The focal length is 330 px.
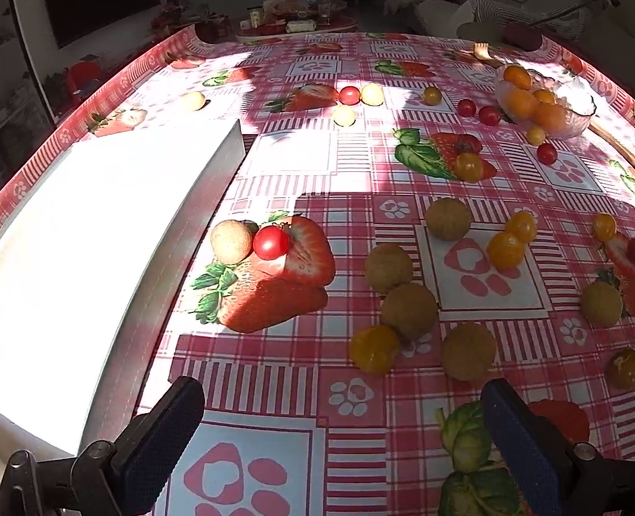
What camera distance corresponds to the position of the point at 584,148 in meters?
0.27

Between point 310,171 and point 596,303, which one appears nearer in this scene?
point 596,303

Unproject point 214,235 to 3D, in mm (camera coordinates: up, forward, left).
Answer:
(13, 177, 56)

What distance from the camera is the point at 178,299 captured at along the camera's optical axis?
0.18 metres

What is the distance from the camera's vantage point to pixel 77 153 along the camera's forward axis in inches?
10.67

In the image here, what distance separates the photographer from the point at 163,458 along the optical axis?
73 millimetres

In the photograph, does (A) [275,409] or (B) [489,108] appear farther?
(B) [489,108]

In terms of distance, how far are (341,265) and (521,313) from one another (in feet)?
0.34

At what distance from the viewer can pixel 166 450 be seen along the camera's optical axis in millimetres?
75

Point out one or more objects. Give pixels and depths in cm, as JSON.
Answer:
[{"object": "red cherry tomato", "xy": [271, 243], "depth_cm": 18.0}, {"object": "white tray", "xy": [68, 266], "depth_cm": 19.5}]

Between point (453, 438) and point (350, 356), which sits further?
point (350, 356)

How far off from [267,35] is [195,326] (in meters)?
1.81

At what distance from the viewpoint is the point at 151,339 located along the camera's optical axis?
15.0 cm

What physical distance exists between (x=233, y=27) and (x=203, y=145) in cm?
428.3

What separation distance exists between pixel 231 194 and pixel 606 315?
25.6cm

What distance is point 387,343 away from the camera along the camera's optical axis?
5.27 inches

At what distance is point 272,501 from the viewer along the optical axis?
0.348 feet

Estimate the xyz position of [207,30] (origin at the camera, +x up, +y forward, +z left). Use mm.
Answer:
(2527, 2919, 1246)
